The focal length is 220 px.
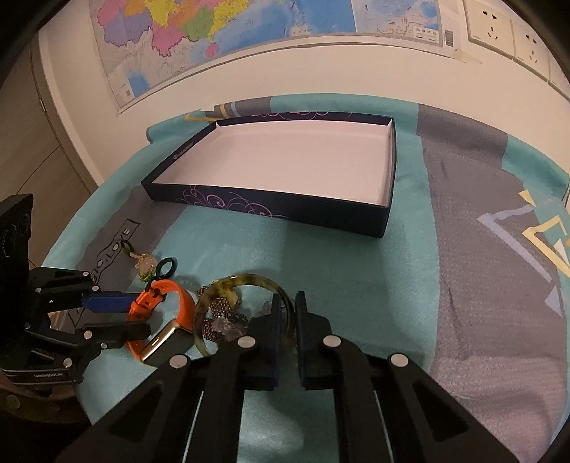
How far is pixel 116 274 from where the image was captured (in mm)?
187

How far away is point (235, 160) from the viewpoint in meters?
0.272

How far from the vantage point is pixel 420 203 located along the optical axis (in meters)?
0.171

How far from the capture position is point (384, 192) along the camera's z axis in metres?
0.185

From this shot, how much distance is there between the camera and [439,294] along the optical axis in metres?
0.118

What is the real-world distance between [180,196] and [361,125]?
0.818 ft

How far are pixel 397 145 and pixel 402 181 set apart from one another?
0.079m

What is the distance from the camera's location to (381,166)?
211 millimetres

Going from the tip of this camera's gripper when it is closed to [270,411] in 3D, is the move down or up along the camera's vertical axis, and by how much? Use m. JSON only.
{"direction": "down", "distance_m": 0.056}

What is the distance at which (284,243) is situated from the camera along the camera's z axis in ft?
0.562

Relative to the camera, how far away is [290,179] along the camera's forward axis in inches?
8.70

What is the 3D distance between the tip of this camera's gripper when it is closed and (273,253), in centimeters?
4.9

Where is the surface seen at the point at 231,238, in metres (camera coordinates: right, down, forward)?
(-0.048, -0.006, 0.185)

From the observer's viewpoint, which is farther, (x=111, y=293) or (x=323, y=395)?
(x=111, y=293)

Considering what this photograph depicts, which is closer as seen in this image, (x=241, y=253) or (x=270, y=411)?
(x=270, y=411)

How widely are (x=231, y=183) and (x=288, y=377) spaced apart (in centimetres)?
20.7

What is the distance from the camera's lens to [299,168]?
0.757 feet

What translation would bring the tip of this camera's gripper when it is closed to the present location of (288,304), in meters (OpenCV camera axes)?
(0.000, -0.001, 0.001)

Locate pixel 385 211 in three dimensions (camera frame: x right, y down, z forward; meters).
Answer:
(0.066, -0.023, 0.134)

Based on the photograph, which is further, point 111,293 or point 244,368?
point 111,293

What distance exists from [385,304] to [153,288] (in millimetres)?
169

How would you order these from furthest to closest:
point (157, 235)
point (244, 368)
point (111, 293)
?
1. point (157, 235)
2. point (111, 293)
3. point (244, 368)

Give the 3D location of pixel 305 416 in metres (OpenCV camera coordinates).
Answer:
(0.010, 0.093, 0.092)

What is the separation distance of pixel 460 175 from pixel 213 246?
278 millimetres

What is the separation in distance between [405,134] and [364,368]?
0.302 metres

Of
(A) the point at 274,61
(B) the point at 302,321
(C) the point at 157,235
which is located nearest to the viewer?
(B) the point at 302,321

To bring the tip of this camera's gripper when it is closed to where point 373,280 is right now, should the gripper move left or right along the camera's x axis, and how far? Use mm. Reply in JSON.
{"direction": "right", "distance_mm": 57}
